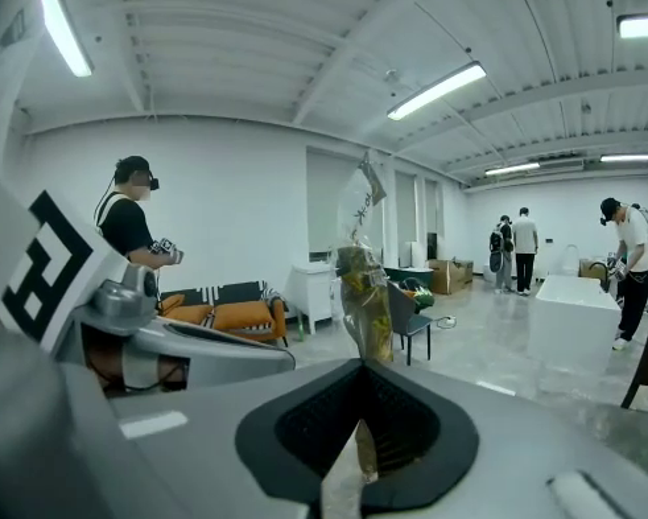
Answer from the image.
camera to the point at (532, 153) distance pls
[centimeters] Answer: 209.4cm.
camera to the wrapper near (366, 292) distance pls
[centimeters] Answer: 12.8cm.
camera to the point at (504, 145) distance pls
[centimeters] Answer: 244.9cm.
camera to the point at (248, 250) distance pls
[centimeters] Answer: 245.0cm.
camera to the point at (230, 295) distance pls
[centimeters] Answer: 229.5cm.
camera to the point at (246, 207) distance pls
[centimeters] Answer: 240.5cm.
